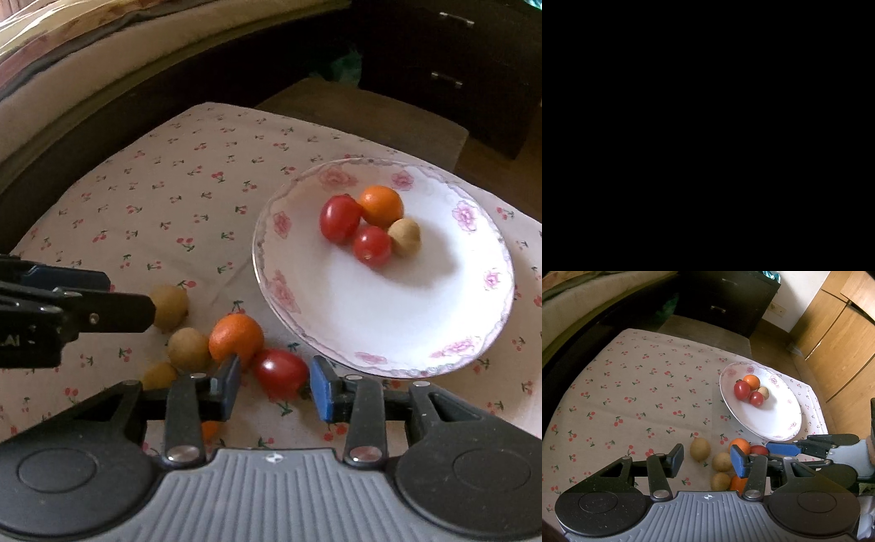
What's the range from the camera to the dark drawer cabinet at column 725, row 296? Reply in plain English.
It's about 74.8 cm away.
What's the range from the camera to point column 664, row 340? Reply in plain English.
It's about 33.2 cm away.
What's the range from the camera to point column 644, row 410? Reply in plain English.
It's about 22.4 cm away.
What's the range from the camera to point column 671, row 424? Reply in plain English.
It's about 22.8 cm away.
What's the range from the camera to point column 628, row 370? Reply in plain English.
It's about 25.3 cm away.
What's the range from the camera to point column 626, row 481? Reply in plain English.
It's about 6.4 cm away.
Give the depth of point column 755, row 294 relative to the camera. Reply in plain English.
Somewhere near 71.0 cm.
